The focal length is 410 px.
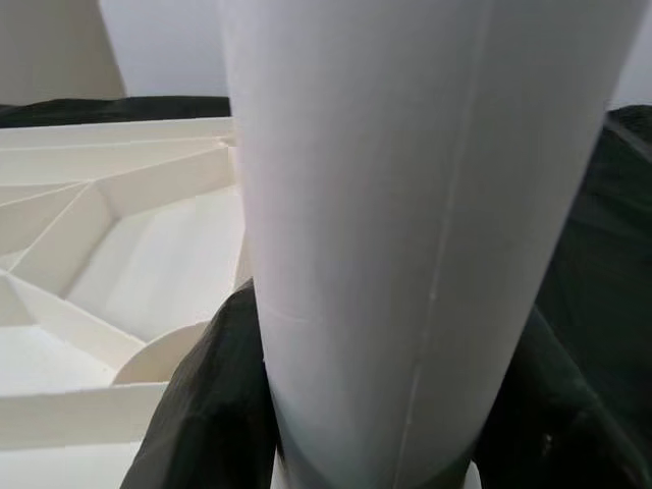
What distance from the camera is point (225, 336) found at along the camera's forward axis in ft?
0.209

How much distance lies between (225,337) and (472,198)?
0.135ft

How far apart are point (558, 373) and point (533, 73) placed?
40mm

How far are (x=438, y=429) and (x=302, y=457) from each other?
0.070 feet

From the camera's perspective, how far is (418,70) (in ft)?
0.132

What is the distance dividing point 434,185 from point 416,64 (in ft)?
0.041

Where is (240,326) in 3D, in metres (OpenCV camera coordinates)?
(-0.014, 0.014, 0.065)

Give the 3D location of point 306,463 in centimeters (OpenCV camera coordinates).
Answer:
(-0.3, 3.4, 6.2)

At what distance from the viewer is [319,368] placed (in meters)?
0.052

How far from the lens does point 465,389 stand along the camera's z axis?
0.054m

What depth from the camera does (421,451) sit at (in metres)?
0.057

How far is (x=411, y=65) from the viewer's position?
4.0 cm

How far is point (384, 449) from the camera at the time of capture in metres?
0.056

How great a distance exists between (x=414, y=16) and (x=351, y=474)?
5.8cm

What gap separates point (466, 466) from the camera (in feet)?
0.212

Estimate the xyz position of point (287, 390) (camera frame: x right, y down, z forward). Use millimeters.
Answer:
(-5, 21, 57)

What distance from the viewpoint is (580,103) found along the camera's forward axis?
0.145ft

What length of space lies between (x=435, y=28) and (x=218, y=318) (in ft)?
0.172
